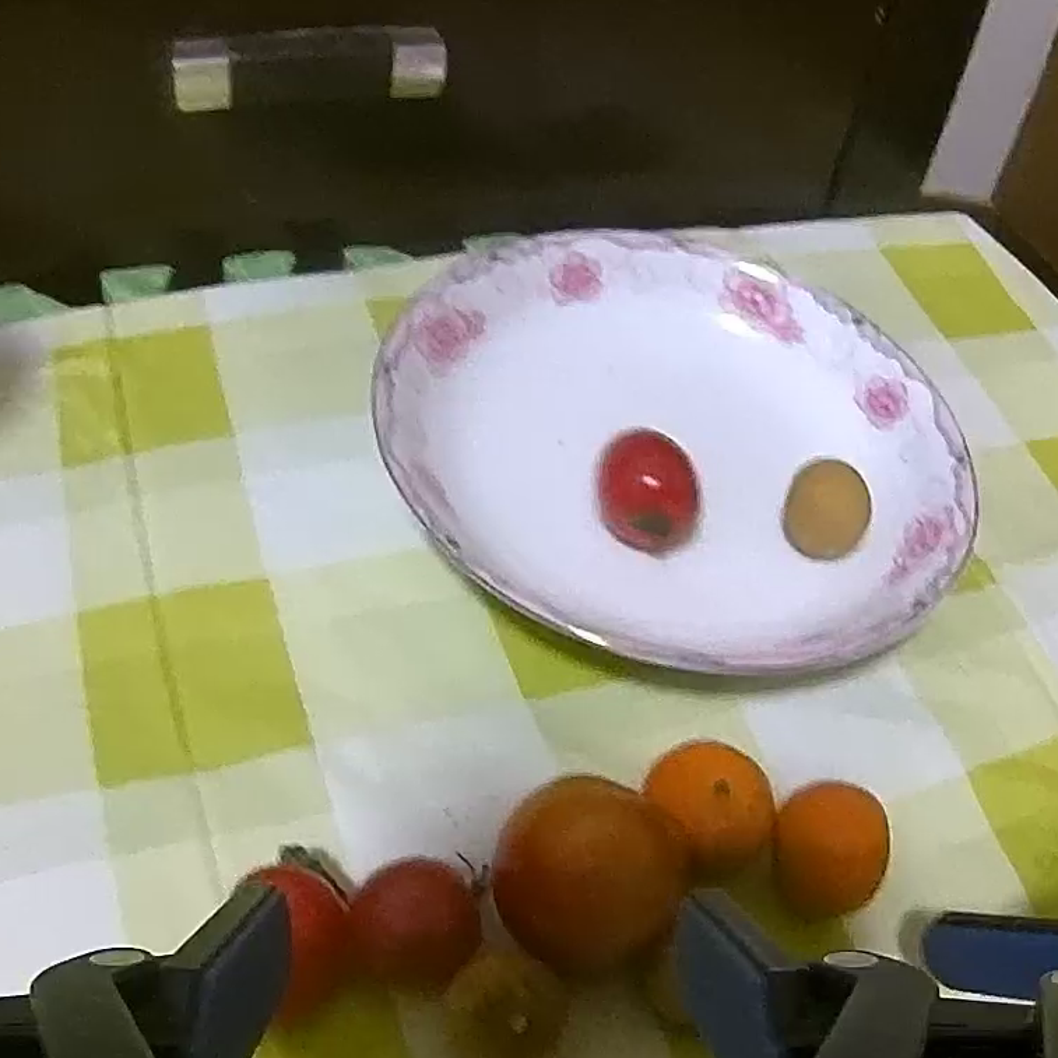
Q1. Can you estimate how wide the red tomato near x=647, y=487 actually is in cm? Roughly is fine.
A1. 3 cm

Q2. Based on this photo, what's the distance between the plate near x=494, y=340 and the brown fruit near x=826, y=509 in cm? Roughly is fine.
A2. 12 cm

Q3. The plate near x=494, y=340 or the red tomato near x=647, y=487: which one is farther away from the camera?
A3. the plate

